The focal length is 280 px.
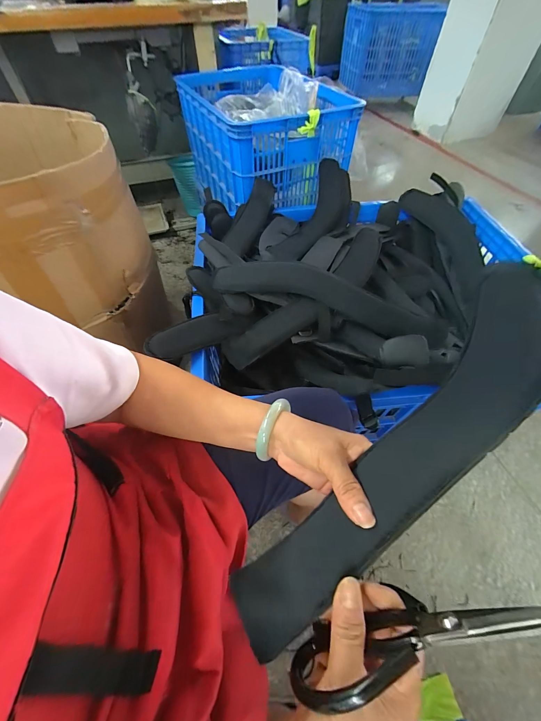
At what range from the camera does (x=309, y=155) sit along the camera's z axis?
0.836 meters

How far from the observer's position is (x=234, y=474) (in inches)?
13.51

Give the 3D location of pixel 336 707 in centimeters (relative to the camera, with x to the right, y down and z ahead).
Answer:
(3.8, 20.4, 16.3)

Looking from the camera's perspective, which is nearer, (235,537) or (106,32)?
(235,537)

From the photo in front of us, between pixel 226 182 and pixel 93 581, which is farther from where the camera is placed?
pixel 226 182

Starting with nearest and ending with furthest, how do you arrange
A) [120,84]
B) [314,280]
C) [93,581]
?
[93,581]
[314,280]
[120,84]

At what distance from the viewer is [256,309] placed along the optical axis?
1.920 feet

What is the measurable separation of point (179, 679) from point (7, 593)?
0.222 meters

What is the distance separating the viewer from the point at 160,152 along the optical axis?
1.382 metres

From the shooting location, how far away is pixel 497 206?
1.646 m

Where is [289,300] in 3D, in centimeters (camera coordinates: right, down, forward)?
(4.1, -12.7, 58.6)

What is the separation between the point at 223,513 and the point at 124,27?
1.465 metres

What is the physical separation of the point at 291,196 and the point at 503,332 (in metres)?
0.811

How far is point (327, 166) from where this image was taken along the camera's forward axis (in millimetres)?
838

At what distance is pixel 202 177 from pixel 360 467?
124.5 cm

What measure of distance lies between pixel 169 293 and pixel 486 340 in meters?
1.159

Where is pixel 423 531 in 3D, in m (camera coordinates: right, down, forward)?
(0.387, 0.431, 0.704)

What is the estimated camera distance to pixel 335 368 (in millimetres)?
582

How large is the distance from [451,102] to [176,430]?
2.835 metres

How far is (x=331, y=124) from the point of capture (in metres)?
0.789

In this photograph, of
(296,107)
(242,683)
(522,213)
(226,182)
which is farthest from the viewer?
(522,213)

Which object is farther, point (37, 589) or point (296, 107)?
point (296, 107)

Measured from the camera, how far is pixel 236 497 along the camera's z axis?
0.345 meters
